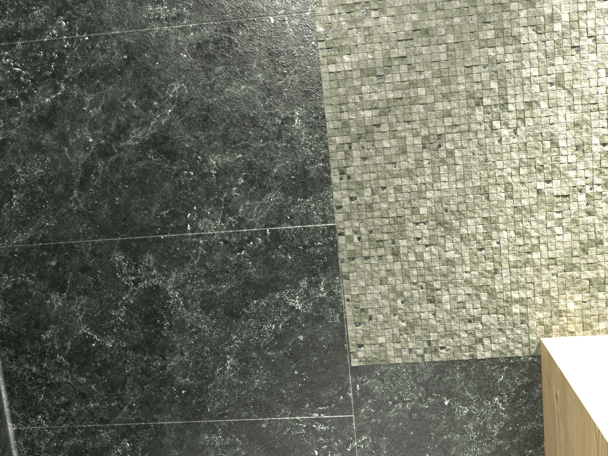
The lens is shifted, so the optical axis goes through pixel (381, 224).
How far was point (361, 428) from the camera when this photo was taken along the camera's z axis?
147 cm

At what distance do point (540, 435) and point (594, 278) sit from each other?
1.52 ft

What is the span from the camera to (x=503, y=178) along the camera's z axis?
1351 mm

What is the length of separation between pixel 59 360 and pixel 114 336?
0.62 ft

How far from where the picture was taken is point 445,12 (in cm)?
130

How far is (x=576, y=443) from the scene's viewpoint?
1.10m

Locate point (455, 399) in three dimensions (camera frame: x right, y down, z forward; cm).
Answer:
(20, 49, 144)

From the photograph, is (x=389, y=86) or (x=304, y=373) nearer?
(x=389, y=86)

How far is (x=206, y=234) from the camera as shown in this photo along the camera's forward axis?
143 centimetres

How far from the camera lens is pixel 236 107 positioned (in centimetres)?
138

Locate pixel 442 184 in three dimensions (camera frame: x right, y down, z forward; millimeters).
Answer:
(160, -104, 1363)

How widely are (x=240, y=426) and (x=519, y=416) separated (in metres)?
0.79

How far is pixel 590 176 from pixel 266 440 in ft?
3.81

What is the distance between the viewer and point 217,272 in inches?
56.8

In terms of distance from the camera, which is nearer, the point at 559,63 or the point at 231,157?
the point at 559,63

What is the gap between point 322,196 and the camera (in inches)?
54.8

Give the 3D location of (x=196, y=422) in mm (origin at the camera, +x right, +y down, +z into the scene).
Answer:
(-538, 577, 1508)

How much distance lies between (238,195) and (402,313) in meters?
0.55

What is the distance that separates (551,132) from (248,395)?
3.62 ft

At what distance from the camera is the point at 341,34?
1328 mm
